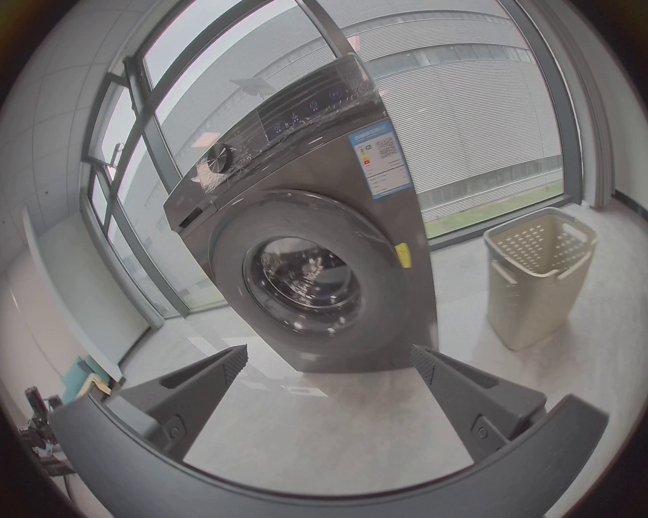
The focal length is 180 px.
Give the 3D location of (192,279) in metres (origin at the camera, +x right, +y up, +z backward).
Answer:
(-1.537, -0.258, -1.747)

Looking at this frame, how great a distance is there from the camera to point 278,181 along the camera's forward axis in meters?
0.294

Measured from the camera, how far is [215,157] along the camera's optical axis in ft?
0.901

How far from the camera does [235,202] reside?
330mm

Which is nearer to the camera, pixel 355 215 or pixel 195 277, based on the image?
pixel 355 215

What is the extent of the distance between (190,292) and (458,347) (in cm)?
264.2

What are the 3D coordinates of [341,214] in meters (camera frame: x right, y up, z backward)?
(0.030, 0.076, -0.308)

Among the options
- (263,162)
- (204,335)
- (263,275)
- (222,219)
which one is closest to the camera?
(263,162)

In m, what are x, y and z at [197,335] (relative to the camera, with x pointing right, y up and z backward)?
(-1.300, -0.803, -1.466)

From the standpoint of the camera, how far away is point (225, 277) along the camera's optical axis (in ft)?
1.531

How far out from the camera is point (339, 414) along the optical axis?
48.7cm

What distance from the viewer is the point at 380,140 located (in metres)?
0.229

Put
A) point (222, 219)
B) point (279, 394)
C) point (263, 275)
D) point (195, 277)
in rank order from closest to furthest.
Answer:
point (222, 219) < point (263, 275) < point (279, 394) < point (195, 277)

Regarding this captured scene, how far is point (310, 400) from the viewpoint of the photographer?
578mm

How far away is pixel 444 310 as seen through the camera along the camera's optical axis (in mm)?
658

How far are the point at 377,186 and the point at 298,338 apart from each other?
50.1cm

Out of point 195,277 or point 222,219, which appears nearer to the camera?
point 222,219

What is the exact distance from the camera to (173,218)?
38.3cm

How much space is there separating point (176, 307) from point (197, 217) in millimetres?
2597

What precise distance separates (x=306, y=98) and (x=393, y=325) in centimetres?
51.2

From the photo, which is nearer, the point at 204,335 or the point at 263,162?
the point at 263,162

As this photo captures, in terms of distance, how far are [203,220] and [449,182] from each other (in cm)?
119.5

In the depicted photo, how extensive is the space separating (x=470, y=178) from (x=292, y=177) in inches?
44.47
